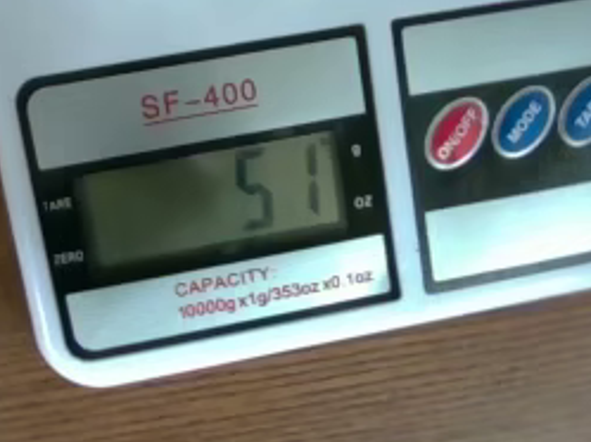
In the picture, would the scale seen at column 359, row 65 be moved right or left to get to the grey display?
Options: left | right
left
I'm curious, is the grey display narrower than 0.3 inches?
Options: Yes | No
No
The grey display stays where it is. Does the scale seen at column 359, row 65 need to move up or down in the image to get there?
Options: down | up
down
